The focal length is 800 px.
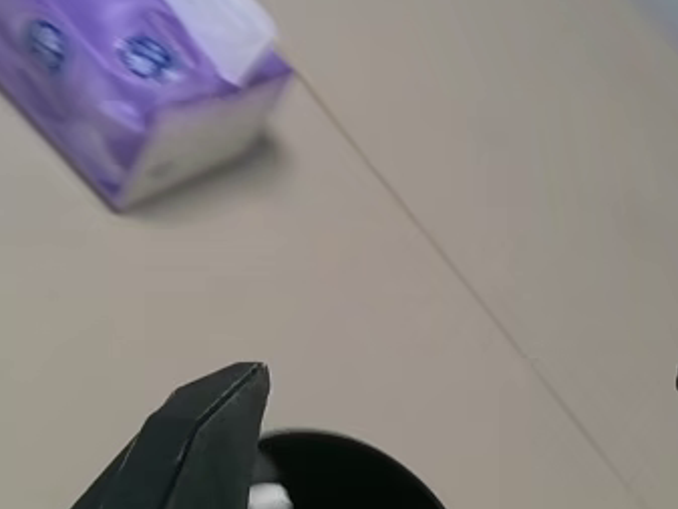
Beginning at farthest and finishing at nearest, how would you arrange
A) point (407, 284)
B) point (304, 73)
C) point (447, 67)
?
point (447, 67), point (304, 73), point (407, 284)

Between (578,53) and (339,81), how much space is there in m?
0.346

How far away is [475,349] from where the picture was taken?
0.426 metres

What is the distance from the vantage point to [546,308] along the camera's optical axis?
1.583ft

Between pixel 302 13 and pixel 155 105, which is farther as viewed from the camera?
pixel 302 13

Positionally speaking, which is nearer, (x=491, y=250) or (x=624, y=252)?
(x=491, y=250)

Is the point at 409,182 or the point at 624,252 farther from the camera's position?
the point at 624,252

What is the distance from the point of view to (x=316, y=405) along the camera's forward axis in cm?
34.9

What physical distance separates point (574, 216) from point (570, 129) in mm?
116

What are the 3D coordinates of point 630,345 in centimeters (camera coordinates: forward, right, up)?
(50.7, 19.2, -5.9)

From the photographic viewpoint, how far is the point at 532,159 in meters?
0.588

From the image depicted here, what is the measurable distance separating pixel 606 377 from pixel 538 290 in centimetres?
6.8

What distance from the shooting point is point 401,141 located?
20.22 inches

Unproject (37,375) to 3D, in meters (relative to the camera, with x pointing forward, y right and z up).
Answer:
(0.295, -0.110, -0.045)

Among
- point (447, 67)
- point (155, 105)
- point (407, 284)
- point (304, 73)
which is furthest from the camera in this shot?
point (447, 67)

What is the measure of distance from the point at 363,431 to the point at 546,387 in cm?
13.5

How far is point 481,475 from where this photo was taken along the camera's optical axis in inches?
14.63

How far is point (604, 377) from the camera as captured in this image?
47.0cm

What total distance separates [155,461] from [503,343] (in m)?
0.368

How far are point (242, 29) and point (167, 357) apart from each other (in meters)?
0.141

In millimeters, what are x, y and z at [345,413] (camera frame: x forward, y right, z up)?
(355, 3, -72)

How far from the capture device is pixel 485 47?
0.665 m

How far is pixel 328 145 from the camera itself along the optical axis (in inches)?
18.55
